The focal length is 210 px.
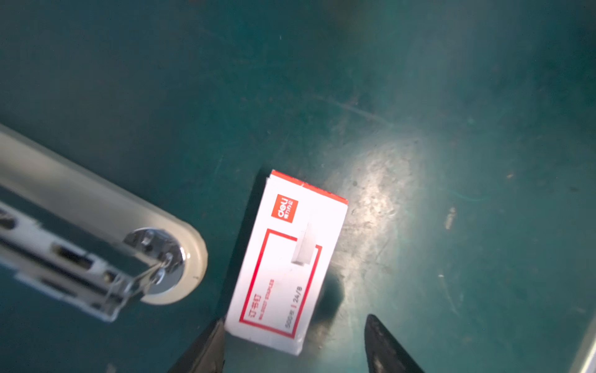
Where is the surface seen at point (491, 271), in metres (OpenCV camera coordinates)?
(0.115, 0.040, 0.121)

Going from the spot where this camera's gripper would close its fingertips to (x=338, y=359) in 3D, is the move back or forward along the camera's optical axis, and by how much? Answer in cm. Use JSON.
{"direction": "forward", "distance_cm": 1.9}

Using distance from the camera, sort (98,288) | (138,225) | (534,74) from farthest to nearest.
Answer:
1. (534,74)
2. (138,225)
3. (98,288)

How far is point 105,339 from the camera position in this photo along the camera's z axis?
99 mm

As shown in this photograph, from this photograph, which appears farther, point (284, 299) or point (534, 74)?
point (534, 74)

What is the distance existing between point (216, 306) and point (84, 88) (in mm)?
110

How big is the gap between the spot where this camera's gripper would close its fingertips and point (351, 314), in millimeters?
37

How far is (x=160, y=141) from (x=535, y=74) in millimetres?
199

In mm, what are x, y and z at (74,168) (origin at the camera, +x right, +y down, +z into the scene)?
(-96, -12, 91)

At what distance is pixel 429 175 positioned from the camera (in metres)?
0.112

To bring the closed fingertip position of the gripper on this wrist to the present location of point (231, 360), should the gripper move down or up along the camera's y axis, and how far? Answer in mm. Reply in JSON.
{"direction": "down", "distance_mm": 27}

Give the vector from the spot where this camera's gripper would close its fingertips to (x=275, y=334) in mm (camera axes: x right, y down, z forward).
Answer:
(-8, 7, 0)

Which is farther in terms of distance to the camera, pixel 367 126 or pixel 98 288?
pixel 367 126

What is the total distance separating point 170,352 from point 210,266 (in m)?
0.045

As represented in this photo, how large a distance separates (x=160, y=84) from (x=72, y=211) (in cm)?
6.5

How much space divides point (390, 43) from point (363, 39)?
1.5 cm

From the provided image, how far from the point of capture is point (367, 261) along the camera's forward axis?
111 mm

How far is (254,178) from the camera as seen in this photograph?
0.101 m

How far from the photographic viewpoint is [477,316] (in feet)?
0.402

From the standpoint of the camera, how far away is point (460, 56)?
0.110 metres

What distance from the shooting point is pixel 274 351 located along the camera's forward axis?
109 mm

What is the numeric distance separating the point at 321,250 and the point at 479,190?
0.321 feet

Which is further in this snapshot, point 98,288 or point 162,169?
point 162,169

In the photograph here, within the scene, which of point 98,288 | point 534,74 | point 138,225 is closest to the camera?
point 98,288

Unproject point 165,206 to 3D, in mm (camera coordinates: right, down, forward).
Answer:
(-61, 4, 98)

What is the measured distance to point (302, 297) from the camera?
9.5 cm

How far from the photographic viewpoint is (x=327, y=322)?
0.363ft
